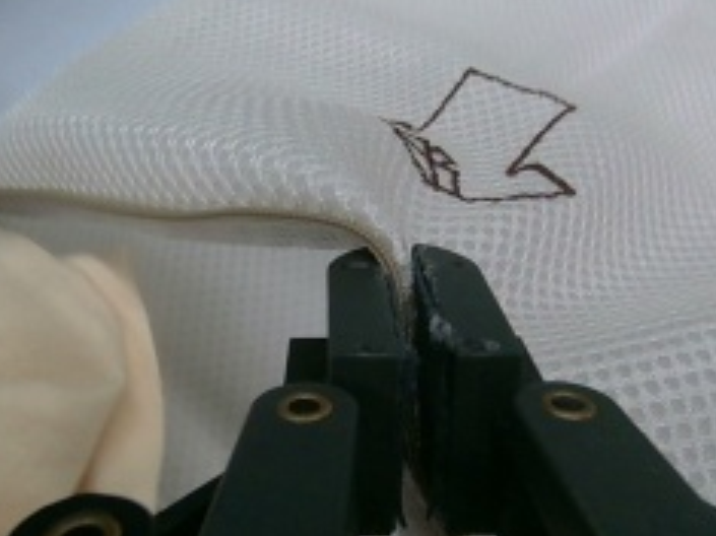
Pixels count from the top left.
Input: Straight-line distance, pixel column 601, row 229 to pixel column 455, row 184?
[A] 4.4 cm
[B] 2.5 cm
Output: [A]
Input: What's the camera depth reading for pixel column 552, row 83?
[A] 23.2 cm
[B] 46.7 cm
Output: [A]
Input: Depth-wise, which is further back, pixel column 53, row 41 or pixel column 601, row 229?
[A] pixel column 601, row 229
[B] pixel column 53, row 41
Output: [B]
Input: Tell me the distance between the camera and pixel column 455, row 184.
[A] 20.0 cm
[B] 9.3 cm
Output: [A]
Input: Okay, pixel column 95, row 83 versus pixel column 452, row 184: which one's closer to the camera?
[A] pixel column 452, row 184
[B] pixel column 95, row 83
Output: [A]
Input: What's the distance between pixel column 452, row 184 and pixel column 552, row 83?
[A] 19.7 cm
[B] 11.3 cm
[C] 6.5 cm
Output: [C]
